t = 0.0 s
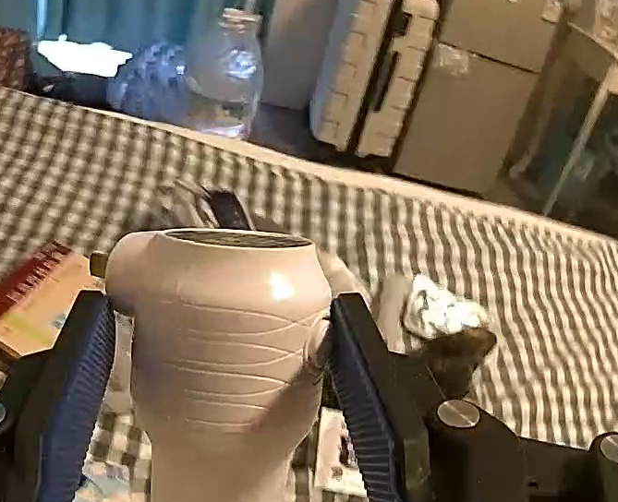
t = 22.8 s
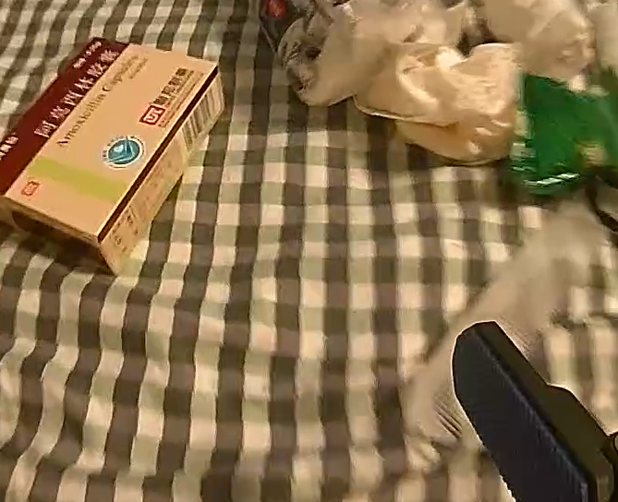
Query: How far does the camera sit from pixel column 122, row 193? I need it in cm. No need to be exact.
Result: 21 cm
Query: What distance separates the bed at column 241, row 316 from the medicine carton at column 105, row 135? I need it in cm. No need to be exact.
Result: 9 cm
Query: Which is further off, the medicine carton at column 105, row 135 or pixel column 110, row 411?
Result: The medicine carton at column 105, row 135
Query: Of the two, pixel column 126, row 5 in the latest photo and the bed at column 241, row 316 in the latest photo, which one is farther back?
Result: Pixel column 126, row 5 in the latest photo
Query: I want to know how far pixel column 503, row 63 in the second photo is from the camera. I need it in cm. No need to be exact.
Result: 23 cm
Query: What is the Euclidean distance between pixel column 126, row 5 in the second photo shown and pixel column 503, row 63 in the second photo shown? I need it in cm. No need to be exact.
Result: 22 cm
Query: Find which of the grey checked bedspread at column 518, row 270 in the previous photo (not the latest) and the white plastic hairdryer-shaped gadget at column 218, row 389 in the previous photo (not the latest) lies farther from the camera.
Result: The grey checked bedspread
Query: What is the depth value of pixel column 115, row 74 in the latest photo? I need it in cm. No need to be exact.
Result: 24 cm
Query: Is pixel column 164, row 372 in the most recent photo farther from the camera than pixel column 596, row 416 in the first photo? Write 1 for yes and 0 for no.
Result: 0
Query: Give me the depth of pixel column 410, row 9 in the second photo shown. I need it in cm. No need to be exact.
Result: 22 cm
